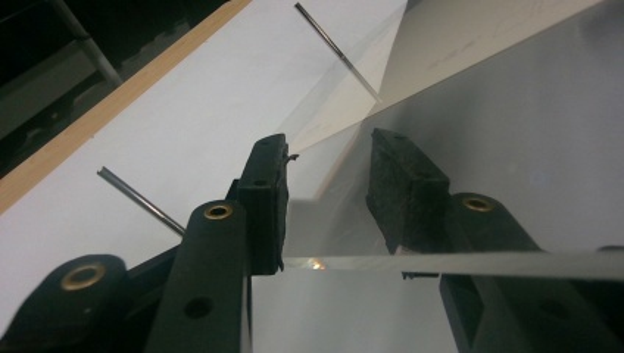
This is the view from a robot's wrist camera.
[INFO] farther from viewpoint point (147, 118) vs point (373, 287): point (147, 118)
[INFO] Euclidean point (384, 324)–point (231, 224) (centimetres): 11.5
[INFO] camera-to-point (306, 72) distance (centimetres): 33.0
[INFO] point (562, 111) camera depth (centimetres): 22.6
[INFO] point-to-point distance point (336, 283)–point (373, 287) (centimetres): 1.9
